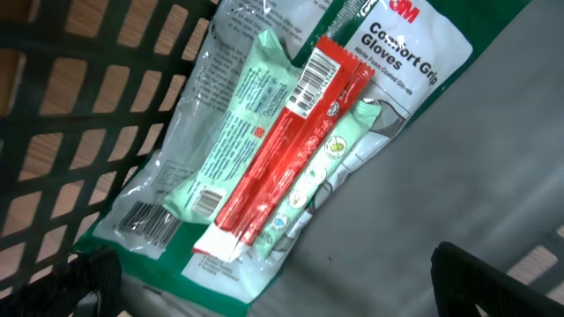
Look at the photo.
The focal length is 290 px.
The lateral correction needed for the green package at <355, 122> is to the right.
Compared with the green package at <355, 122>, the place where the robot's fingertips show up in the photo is lower.
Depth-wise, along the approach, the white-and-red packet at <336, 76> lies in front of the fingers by 8 cm.
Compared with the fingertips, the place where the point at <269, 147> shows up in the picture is higher.
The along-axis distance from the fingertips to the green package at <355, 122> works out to 8 cm.
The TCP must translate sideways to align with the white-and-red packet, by 3 cm to the right.
